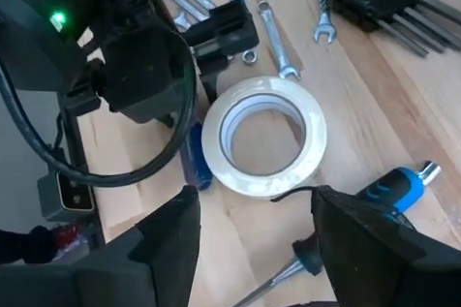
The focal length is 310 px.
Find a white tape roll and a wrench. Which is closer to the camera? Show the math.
White tape roll: pixel (264, 93), depth ≈ 30.2 cm
Wrench: pixel (288, 70), depth ≈ 33.8 cm
Comparison: 30.2 < 33.8
Closer to the camera: white tape roll
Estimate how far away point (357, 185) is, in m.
0.29
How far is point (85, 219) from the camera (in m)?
0.34
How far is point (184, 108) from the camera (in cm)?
20.9
